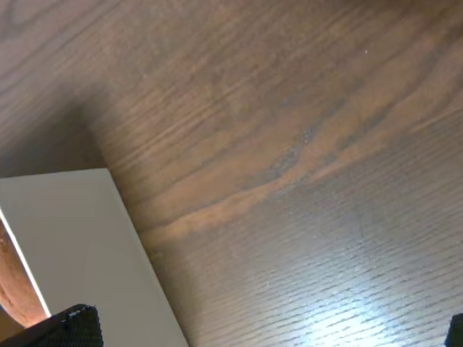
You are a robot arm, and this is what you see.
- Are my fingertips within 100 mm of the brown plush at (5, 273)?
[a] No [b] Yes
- a
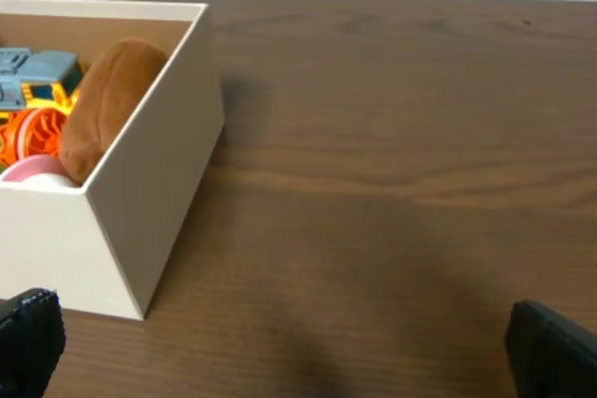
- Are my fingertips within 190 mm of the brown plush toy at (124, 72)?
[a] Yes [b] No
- b
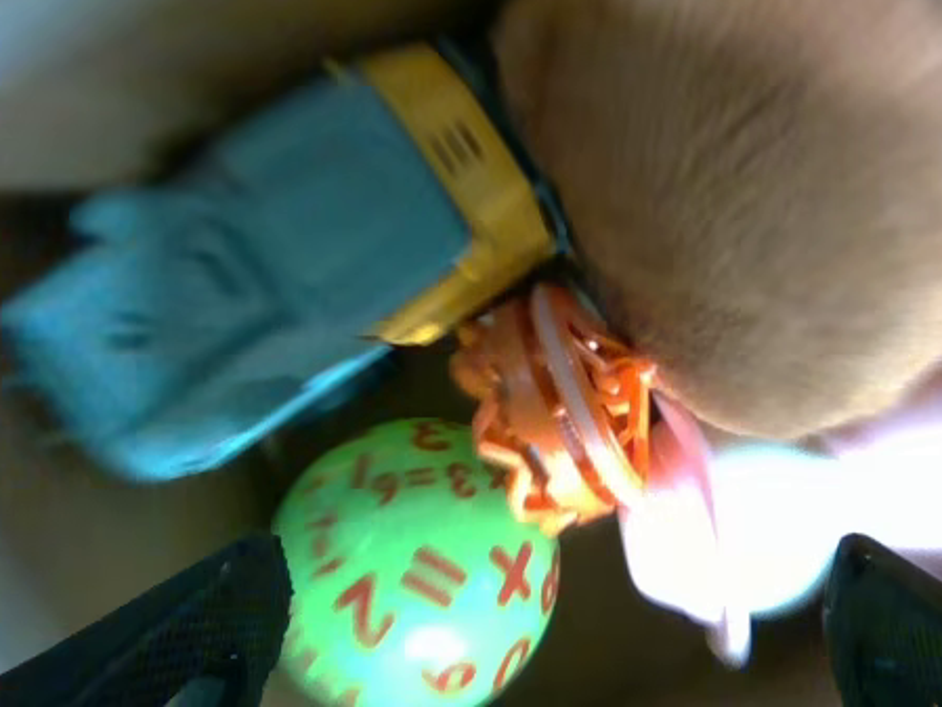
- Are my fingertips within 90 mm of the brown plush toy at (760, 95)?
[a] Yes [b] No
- a
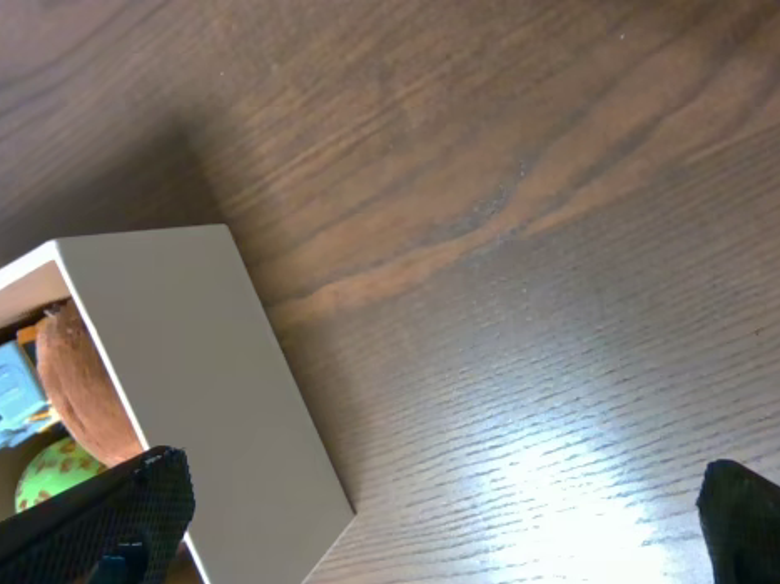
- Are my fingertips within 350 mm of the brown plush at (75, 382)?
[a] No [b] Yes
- b
